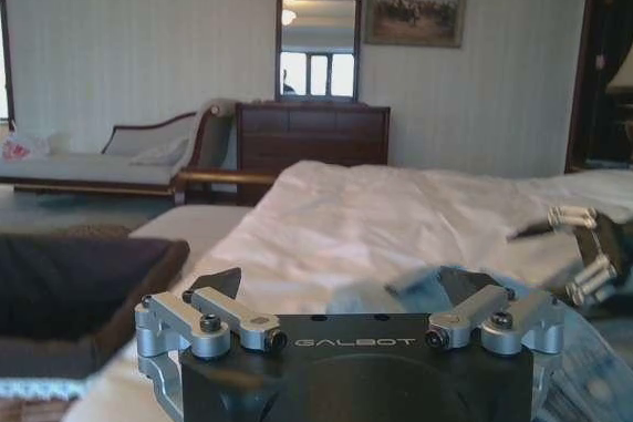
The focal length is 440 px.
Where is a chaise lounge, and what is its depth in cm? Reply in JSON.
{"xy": [115, 171], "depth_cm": 311.0}
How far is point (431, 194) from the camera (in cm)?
128.3
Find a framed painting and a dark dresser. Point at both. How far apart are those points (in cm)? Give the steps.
Framed painting: at (416, 4), depth ≈ 352.3 cm
Dark dresser: at (280, 134), depth ≈ 327.9 cm
Offset in the image plane ≈ 152.4 cm
Depth offset = 352.3 − 327.9 = 24.4 cm
Distance = √(offset in the image plane² + depth offset²) = √(152.4² + 24.4²) = 154.3 cm
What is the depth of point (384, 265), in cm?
71.4
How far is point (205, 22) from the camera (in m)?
3.614
